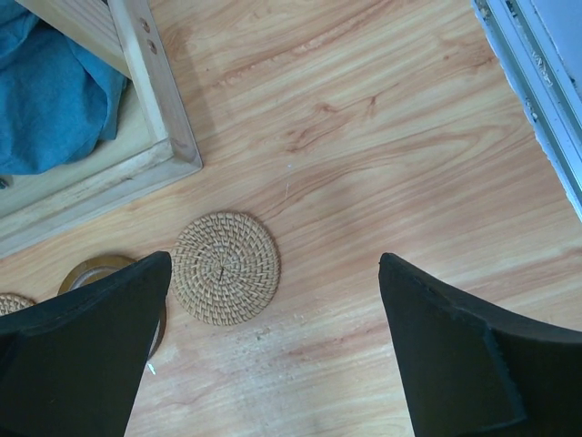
Q: Is the point at <488, 218> less than 60 centimetres out from the lens?
Options: Yes | No
A: Yes
Q: How far does the woven coaster at <224, 268> lie from the point of view of this shot?
Options: 20 centimetres | 13 centimetres | 9 centimetres | 31 centimetres
A: 31 centimetres
Q: How far does the woven coaster at <224, 268> sit from the point at <237, 169>?
Options: 18 centimetres | 9 centimetres | 4 centimetres
A: 9 centimetres
Q: How far off is the point at <488, 218> from the point at <19, 182>?
Options: 43 centimetres | 129 centimetres | 75 centimetres | 223 centimetres
A: 43 centimetres
Q: distance camera the point at <428, 25>
Options: 109 centimetres | 29 centimetres | 211 centimetres | 57 centimetres
A: 29 centimetres
Q: Could you work out the distance between the point at <104, 84> and the point at <428, 25>?
Options: 28 centimetres | 15 centimetres
A: 28 centimetres
Q: How far is the point at <104, 84> from me, looking through this camera?
Options: 59 centimetres | 30 centimetres
A: 30 centimetres
Q: What's the spatial distance between the point at <431, 231> and the point at <229, 219>?
Options: 4 centimetres | 8 centimetres | 17 centimetres
A: 17 centimetres
